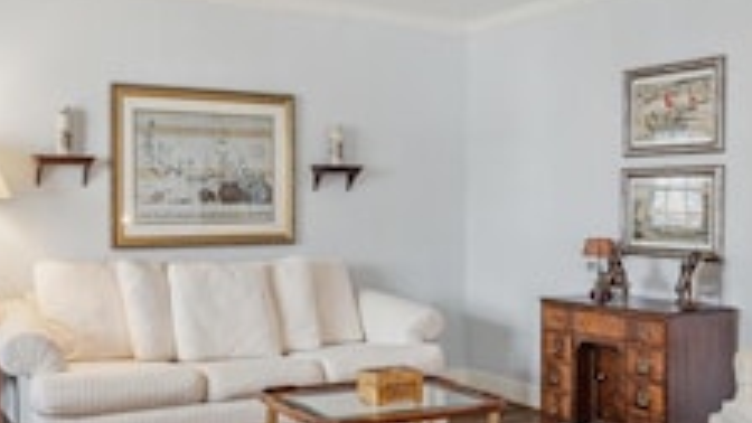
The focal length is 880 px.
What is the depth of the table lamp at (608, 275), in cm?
448.8
